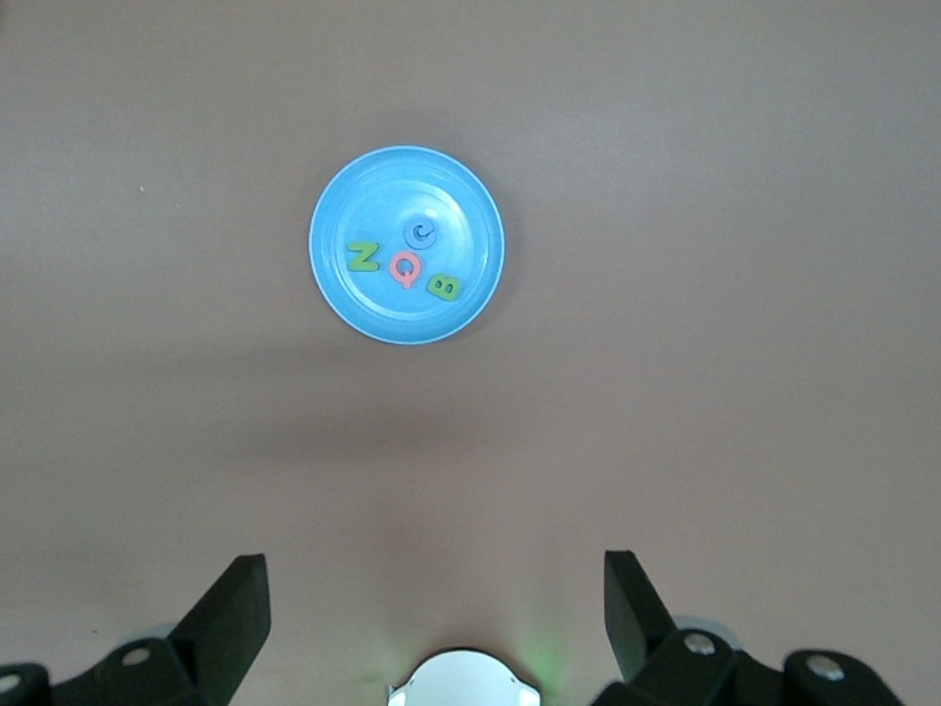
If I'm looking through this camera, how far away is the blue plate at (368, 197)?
23.0 in
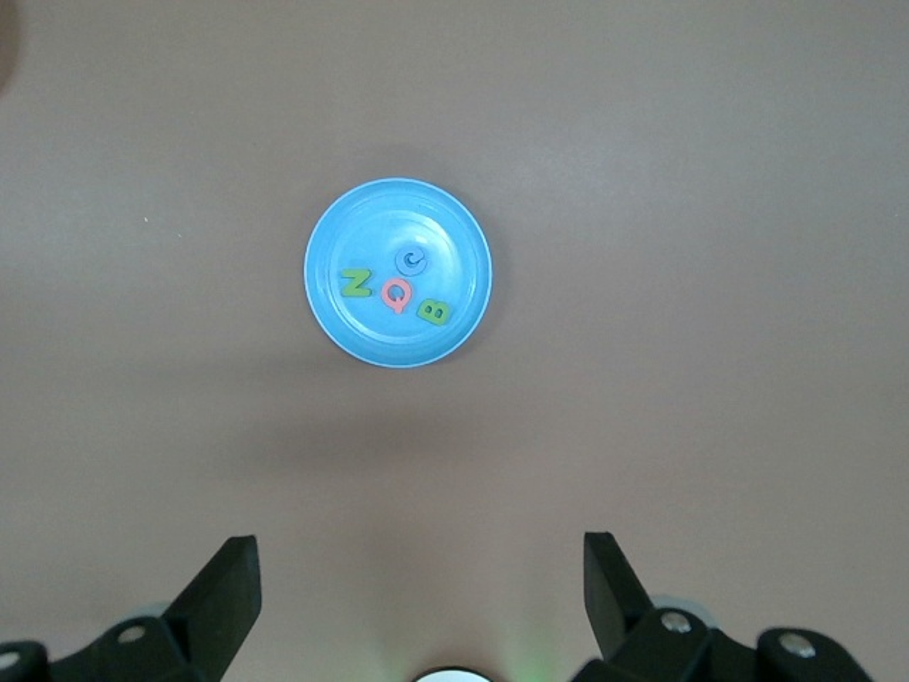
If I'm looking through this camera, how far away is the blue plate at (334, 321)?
23.5 in
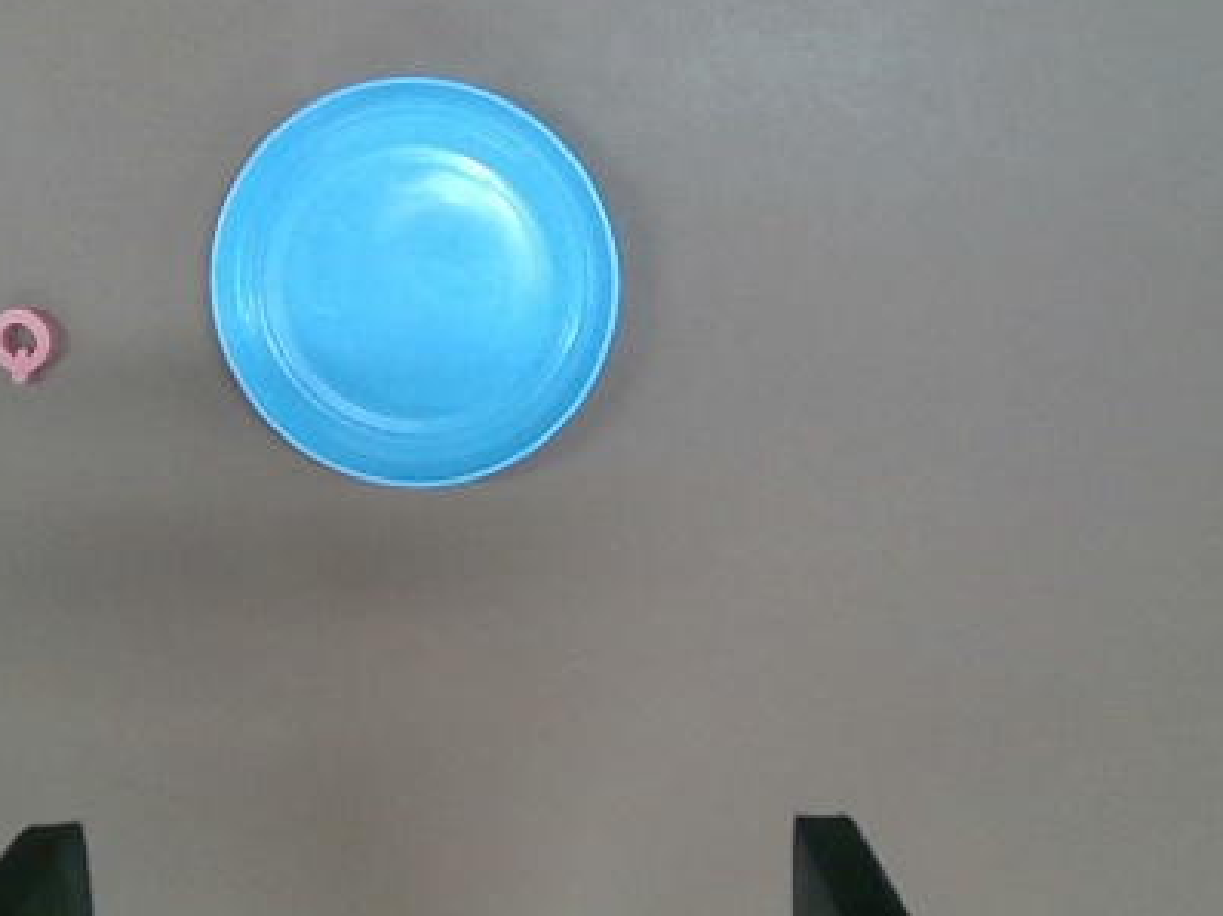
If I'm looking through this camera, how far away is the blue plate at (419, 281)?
23.5 in
